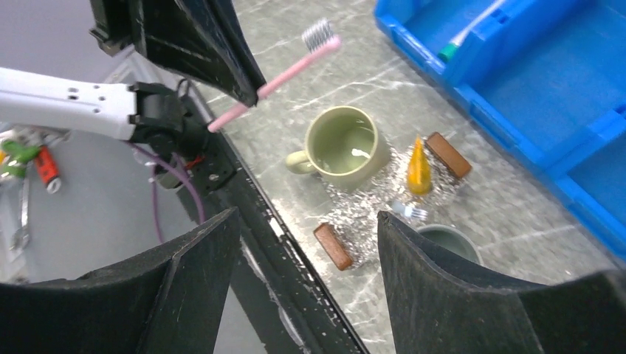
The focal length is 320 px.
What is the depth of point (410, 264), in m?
0.091
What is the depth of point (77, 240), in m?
0.619
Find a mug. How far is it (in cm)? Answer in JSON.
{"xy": [346, 153], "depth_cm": 48.0}
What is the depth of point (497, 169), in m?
0.412
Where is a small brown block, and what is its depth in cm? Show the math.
Position in the image: (325, 232)
Opposite edges: (320, 225), (346, 268)
Span in pixels = √((346 - 320)² + (268 - 225)²) = 50 px
Actual span ≈ 5.9 cm
Depth = focal length · actual span / span in pixels = 320 · 5.9 / 50 = 37.8 cm
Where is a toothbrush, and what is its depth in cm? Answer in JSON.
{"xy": [322, 42], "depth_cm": 18.4}
